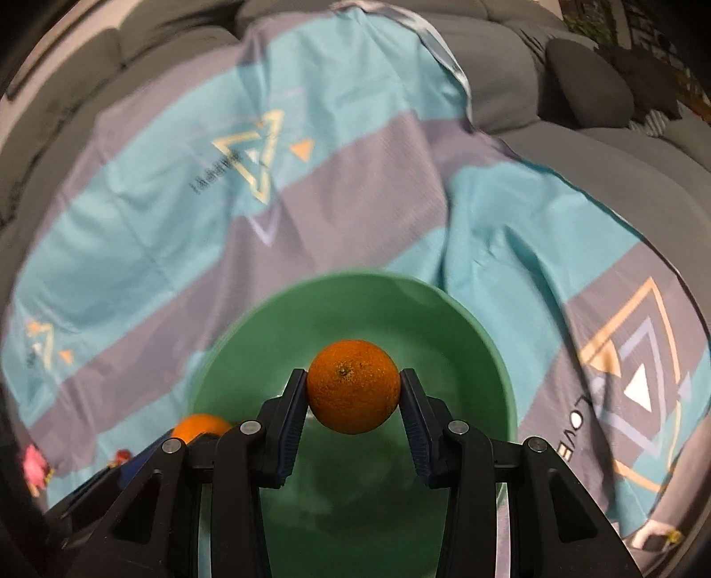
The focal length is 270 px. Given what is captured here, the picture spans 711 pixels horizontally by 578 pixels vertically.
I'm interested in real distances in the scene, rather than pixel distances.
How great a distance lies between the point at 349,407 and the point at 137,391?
1.159 ft

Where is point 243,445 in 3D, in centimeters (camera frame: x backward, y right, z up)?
(-7.0, -3.3, -4.2)

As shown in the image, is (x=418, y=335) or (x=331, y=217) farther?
(x=331, y=217)

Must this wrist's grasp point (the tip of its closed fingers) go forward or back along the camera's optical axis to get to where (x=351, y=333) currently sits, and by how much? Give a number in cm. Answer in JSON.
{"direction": "forward", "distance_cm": 9.1}

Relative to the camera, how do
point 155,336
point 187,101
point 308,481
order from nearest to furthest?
point 308,481 → point 187,101 → point 155,336

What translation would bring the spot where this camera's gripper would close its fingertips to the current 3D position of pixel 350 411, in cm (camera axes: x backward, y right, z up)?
(2.7, -0.3, -0.5)

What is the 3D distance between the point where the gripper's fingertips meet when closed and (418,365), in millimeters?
87

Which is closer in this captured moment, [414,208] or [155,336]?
[414,208]

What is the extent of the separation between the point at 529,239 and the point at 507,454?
0.772 feet

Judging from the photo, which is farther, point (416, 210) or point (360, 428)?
point (416, 210)

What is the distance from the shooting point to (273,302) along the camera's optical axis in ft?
0.651

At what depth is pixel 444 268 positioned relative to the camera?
0.256 metres

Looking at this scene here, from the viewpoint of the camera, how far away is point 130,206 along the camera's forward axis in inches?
10.82

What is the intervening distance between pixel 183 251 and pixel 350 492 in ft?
1.224

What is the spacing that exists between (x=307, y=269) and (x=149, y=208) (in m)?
0.253

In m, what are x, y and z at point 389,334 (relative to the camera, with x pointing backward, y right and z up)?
(-0.209, 0.027, -0.022)

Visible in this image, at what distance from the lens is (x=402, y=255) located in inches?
10.93

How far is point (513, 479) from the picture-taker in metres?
0.064

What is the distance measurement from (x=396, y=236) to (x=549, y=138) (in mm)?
508

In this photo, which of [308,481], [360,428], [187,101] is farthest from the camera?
[187,101]

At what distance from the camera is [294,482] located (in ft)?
0.574

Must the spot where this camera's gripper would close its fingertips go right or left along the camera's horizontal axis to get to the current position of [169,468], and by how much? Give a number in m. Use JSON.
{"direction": "left", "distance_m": 0.054}

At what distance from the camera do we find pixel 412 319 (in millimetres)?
186

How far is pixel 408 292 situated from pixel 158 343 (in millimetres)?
360

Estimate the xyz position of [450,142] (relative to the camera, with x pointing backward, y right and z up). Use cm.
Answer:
(-40.8, 17.3, 29.3)

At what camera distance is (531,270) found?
9.08 inches

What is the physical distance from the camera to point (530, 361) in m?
0.196
